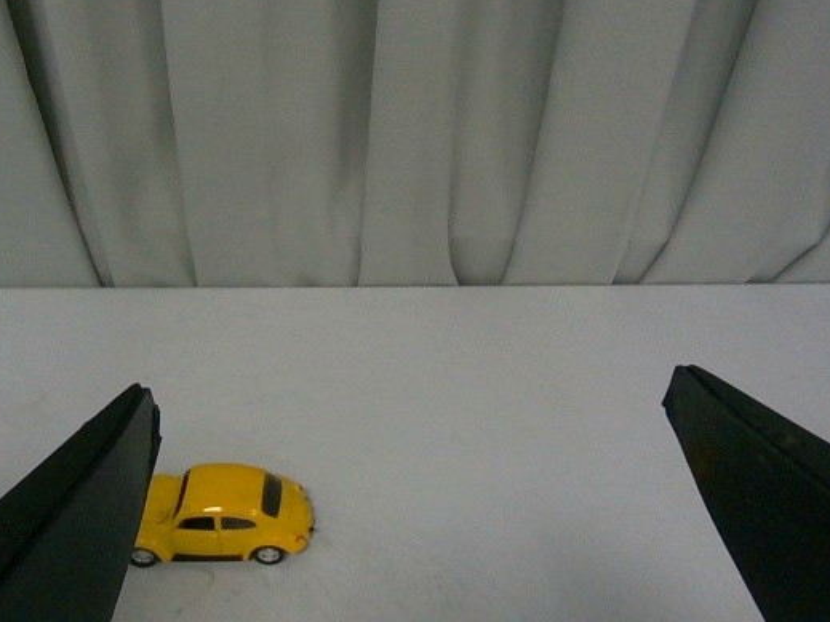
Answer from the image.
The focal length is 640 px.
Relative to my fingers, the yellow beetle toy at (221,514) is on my left.
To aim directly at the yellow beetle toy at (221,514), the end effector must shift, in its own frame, down.
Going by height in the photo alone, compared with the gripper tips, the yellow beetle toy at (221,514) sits lower.
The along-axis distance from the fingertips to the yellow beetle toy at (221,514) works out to 14 centimeters.
